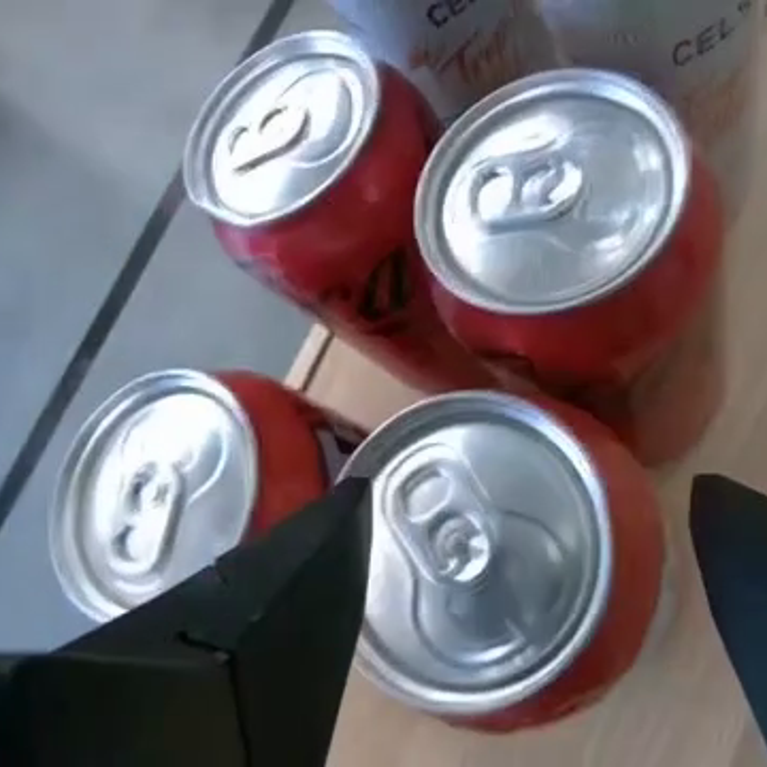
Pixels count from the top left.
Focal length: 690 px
side offset from the gripper to the red canned beverage at (567, 211) (cm; positive means right)	0.7
vertical error from the gripper's centerline to the red canned beverage at (567, 211), wrist view (cm; positive means up)	4.2
the pale silver can at (463, 45) L-R distance from jaws (cm; positive means right)	-1.4
approach-axis distance from the fingertips to the pale silver can at (463, 45) (cm)	13.0
